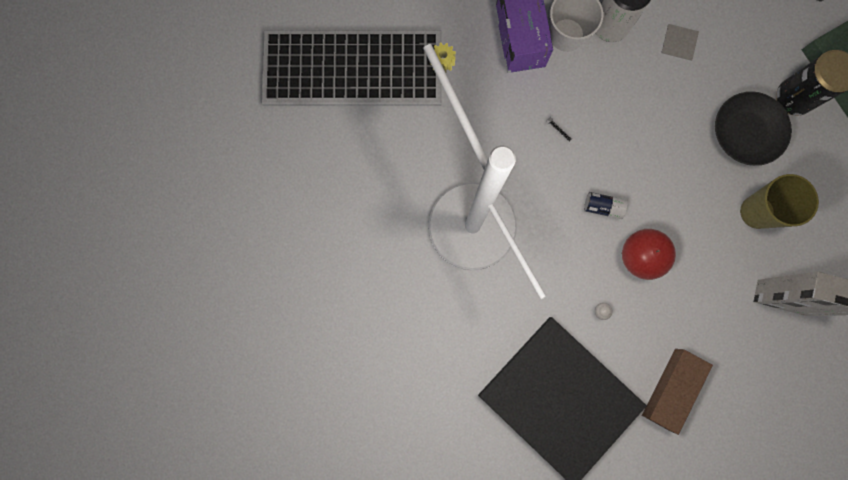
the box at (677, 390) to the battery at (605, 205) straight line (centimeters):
30.5
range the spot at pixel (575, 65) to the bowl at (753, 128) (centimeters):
31.2
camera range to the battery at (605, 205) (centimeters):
106.2
